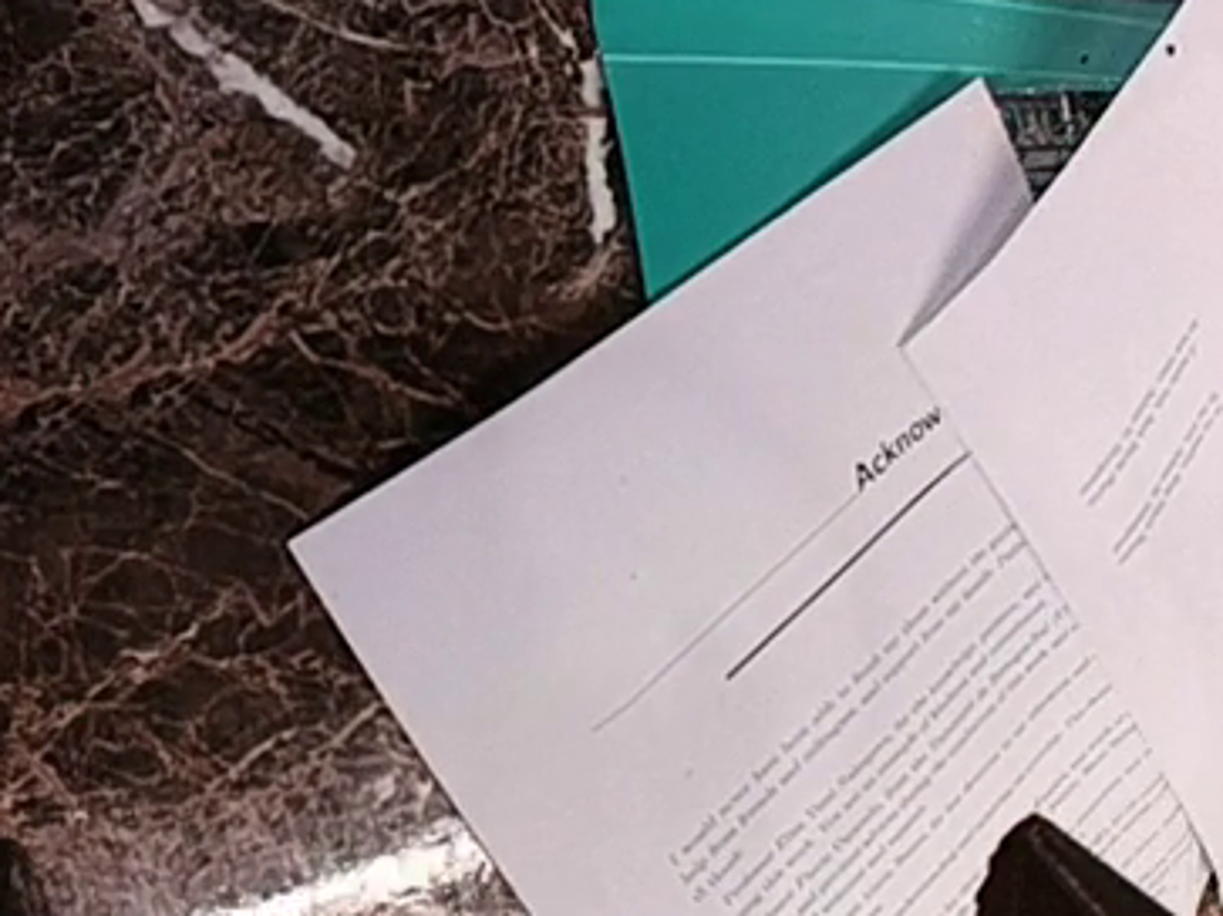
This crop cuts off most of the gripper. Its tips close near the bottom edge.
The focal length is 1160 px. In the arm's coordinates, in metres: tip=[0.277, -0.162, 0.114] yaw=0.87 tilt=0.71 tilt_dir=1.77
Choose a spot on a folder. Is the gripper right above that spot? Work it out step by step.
Folder: pixel (793, 109)
Going straight down, the gripper lands at: (218, 681)
Error right in the picture ≈ 0.131 m
Error up in the picture ≈ 0.114 m
Picture right, in the arm's axes = (cos(yaw), sin(yaw)) = (cos(0.87), sin(0.87)) = (0.645, 0.764)
Picture up, in the arm's axes = (-sin(yaw), cos(yaw)) = (-0.764, 0.645)
Move = error right × picture right + error up × picture up = 0.131 × (0.645, 0.764) + 0.114 × (-0.764, 0.645) = (-0.003, 0.174) m
Target = tip + move = (0.277, -0.162) + (-0.003, 0.174) = (0.274, 0.012) m
Length of the move = √((-0.003)² + 0.174²) = 0.174 m
Lined up (within 0.02 m)? 0.174 ≥ 0.02, so no
